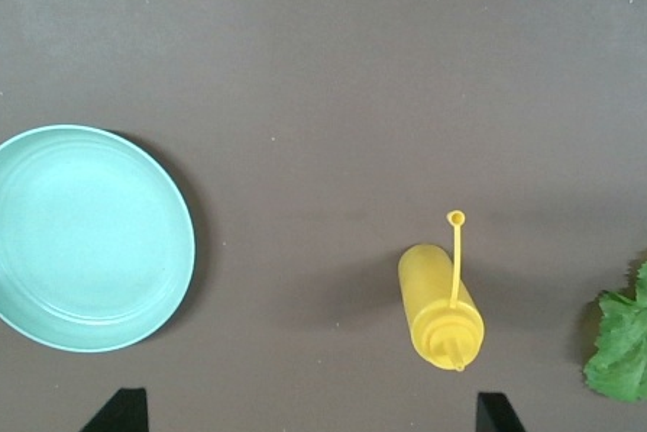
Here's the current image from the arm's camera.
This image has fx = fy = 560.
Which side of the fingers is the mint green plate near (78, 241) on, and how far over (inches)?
left 9

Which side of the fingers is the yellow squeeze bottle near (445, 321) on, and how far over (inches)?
right 3

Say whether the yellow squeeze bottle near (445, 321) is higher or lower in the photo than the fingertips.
higher

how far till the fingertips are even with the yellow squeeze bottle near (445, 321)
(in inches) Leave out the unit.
7

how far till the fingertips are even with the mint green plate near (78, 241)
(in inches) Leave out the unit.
13

